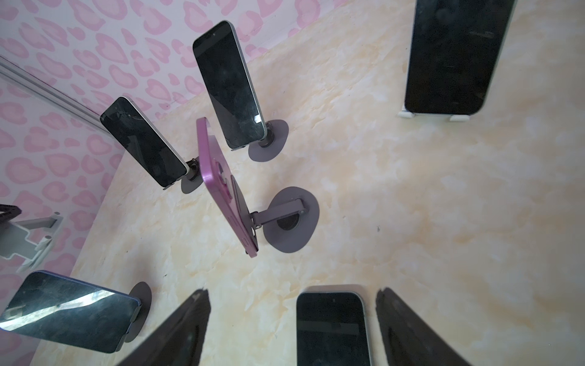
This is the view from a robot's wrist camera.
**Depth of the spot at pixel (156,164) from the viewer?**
Roughly 369 millimetres

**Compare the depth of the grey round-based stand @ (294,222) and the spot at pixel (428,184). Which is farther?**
The grey round-based stand @ (294,222)

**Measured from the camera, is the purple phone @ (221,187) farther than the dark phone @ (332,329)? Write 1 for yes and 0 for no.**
0

